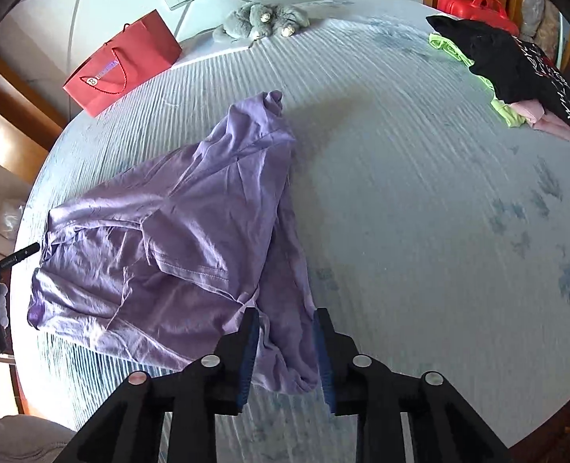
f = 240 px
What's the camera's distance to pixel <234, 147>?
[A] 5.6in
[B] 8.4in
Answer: B
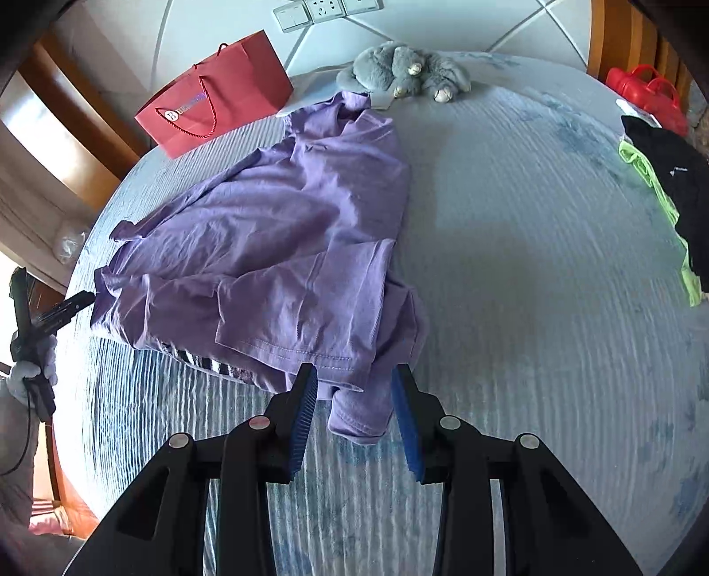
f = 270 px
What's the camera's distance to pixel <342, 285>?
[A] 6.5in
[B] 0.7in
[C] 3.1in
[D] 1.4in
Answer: A
